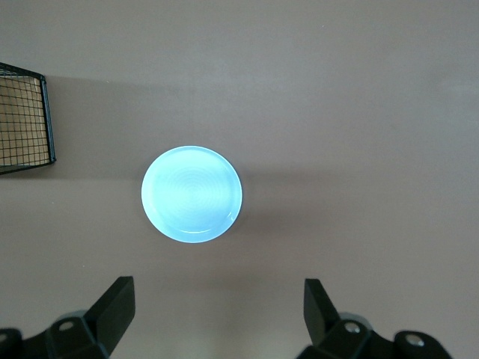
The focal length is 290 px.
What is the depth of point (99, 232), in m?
0.562
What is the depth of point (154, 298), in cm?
59.1
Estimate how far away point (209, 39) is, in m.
0.499
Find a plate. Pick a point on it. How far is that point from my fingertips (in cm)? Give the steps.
Where the fingertips would meet: at (222, 286), depth ≈ 16.4 cm
Plate: at (191, 194), depth ≈ 55.1 cm
Forward = object depth − fingertip depth = 55.1 − 16.4 = 38.7 cm
Right of the fingertips ≈ -8.3 cm
Down from the fingertips ≈ -3.4 cm
Total distance = √(forward² + right² + down²) = √(38.7² + (-8.3)² + (-3.4)²) = 39.7 cm
